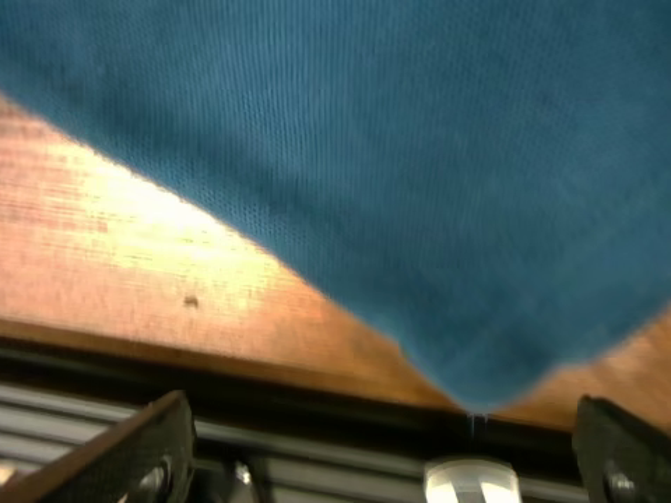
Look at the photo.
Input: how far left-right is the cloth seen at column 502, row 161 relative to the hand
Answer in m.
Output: 0.022 m right
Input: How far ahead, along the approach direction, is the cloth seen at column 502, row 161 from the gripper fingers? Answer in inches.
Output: 0.7 in
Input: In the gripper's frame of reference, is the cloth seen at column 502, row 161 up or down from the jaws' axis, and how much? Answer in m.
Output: 0.049 m up
